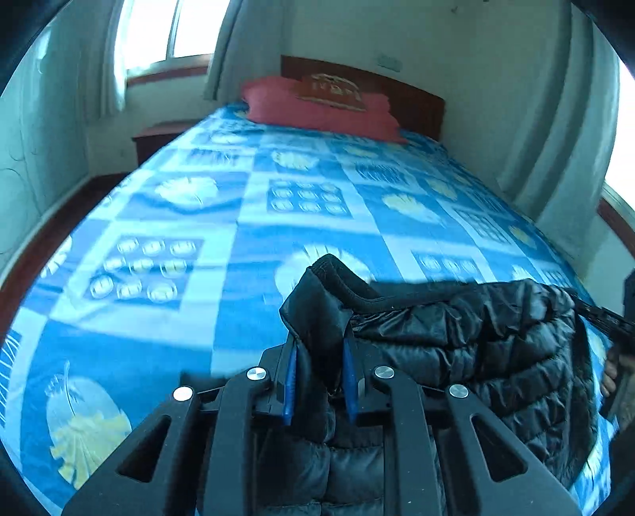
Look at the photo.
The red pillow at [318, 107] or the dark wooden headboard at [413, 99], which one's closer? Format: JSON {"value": "red pillow"}
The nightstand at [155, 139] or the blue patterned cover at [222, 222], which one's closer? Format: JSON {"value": "blue patterned cover"}
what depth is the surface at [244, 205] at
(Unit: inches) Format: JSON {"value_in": 16}
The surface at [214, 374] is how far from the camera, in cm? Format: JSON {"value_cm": 19}
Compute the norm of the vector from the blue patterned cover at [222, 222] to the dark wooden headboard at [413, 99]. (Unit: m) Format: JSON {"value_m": 1.58}
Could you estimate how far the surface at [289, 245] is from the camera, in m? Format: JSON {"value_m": 0.34}
